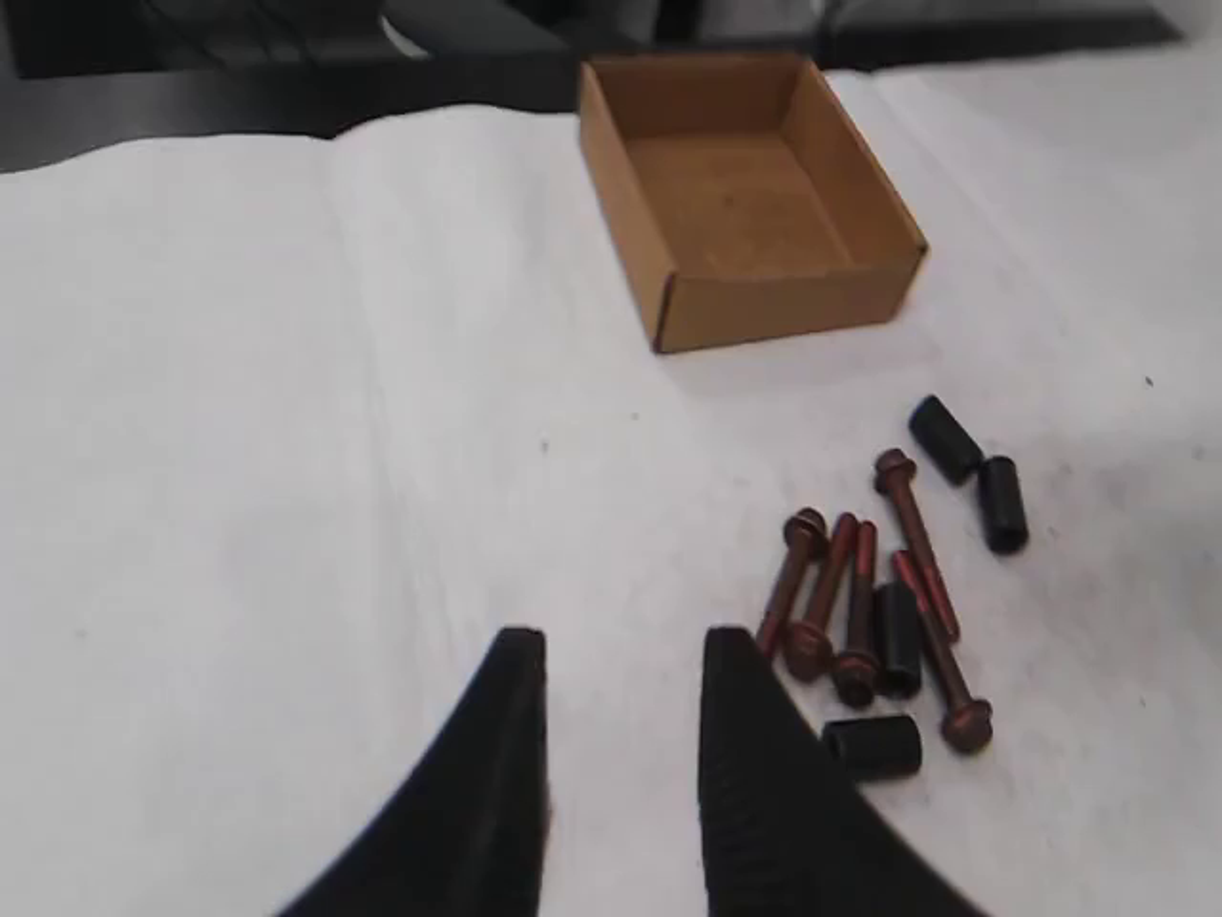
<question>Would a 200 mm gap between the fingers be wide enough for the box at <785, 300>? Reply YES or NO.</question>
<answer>YES.</answer>
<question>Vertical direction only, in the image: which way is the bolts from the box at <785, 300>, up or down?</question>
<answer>Down.</answer>
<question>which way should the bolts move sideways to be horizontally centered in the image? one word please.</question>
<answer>Left.</answer>
